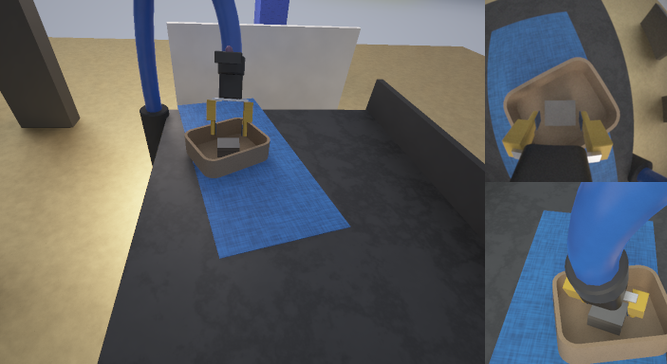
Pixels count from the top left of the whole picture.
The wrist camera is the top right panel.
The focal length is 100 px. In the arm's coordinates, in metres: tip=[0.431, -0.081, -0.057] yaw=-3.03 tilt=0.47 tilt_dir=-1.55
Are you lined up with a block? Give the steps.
Block: at (560, 113)
Where the gripper would land: (559, 115)
Gap right in the image: about 0.001 m
Gap up in the image: about 0.005 m
Image right, in the arm's axes = (cos(yaw), sin(yaw)) = (cos(-3.03), sin(-3.03)) = (-0.994, -0.111)
Image up, in the arm's axes = (-sin(yaw), cos(yaw)) = (0.111, -0.994)
Move = gap right * image right + gap up * image up = 0.001 * (-0.994, -0.111) + 0.005 * (0.111, -0.994) = (0.000, -0.005) m
Goal = tip + move = (0.431, -0.081) + (0.000, -0.005) = (0.431, -0.086) m
Distance to move = sqrt(0.000^2 + (-0.005)^2) = 0.005 m
Lined up (within 0.02 m)? 0.005 < 0.02, so yes
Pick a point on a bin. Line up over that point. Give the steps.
Bin: at (563, 87)
Where the gripper would land: (559, 115)
Gap right in the image: about 0.009 m
Gap up in the image: about 0.062 m
Image right, in the arm's axes = (cos(yaw), sin(yaw)) = (cos(-3.03), sin(-3.03)) = (-0.994, -0.111)
Image up, in the arm's axes = (-sin(yaw), cos(yaw)) = (0.111, -0.994)
Move = gap right * image right + gap up * image up = 0.009 * (-0.994, -0.111) + 0.062 * (0.111, -0.994) = (-0.002, -0.063) m
Goal = tip + move = (0.431, -0.081) + (-0.002, -0.063) = (0.429, -0.144) m
Distance to move = sqrt((-0.002)^2 + (-0.063)^2) = 0.063 m
Lined up to begin with (within 0.02 m)? 0.063 >= 0.02, so no
